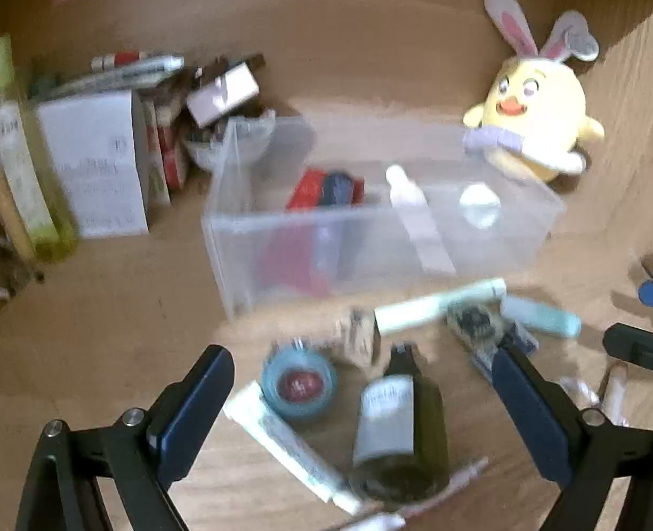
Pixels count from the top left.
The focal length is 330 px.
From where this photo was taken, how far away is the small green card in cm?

I don't see the small green card anywhere in the frame.

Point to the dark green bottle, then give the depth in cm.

(401, 425), 11.8 centimetres

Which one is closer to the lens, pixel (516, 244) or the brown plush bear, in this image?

I can't spot any brown plush bear.

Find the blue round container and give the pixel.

(300, 385)

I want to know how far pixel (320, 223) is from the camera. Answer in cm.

17.7 centimetres.

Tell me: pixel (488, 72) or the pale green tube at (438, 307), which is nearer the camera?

The pale green tube at (438, 307).

